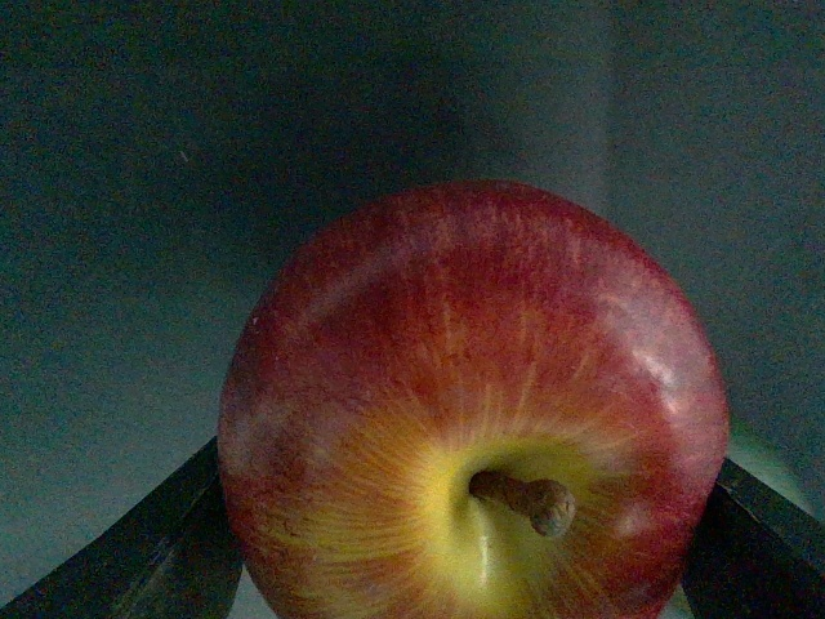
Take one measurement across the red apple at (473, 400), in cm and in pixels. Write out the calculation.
Physical size ~ 7.2 cm
Endpoints: (222, 400), (726, 400)
Apparent size = 726 - 222 = 504 px
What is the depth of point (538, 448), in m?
0.068
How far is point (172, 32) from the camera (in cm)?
17.2
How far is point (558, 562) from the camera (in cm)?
7.1
